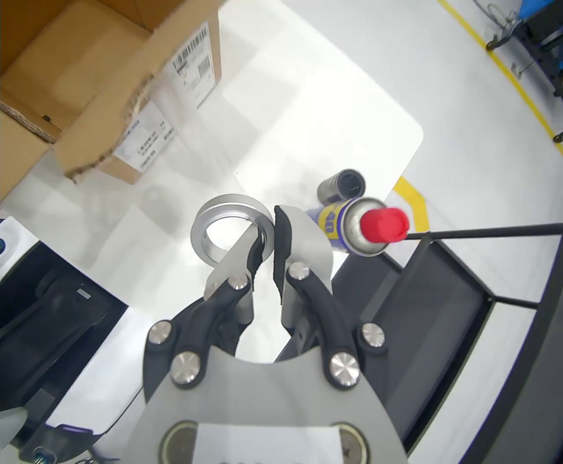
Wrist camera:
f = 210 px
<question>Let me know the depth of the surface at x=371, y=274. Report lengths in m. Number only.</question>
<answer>1.024</answer>
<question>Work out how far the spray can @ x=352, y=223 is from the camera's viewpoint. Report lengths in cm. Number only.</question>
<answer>20.6</answer>
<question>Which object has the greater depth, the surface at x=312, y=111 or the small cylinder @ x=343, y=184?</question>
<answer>surface at x=312, y=111</answer>
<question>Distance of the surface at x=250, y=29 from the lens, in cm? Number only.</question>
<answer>36.2</answer>
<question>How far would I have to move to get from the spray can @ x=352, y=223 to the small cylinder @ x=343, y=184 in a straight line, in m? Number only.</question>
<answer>0.118</answer>
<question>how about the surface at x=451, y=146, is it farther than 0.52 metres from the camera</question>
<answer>yes</answer>
